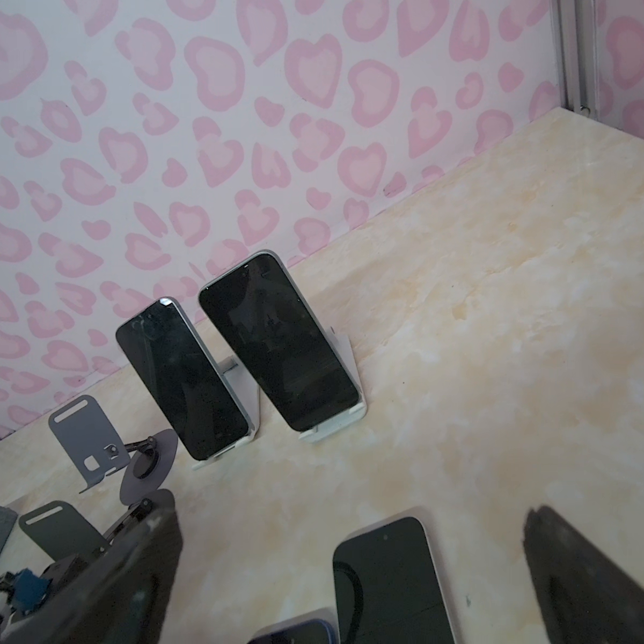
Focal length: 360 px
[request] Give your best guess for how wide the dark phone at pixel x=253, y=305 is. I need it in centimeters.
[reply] 6.9 cm
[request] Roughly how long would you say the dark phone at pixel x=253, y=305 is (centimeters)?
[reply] 14.3 cm
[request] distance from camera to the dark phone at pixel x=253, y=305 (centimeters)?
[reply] 28.0 cm
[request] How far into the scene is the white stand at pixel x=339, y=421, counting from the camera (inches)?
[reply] 12.7 in
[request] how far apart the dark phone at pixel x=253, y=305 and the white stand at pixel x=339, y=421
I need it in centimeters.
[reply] 12.2 cm
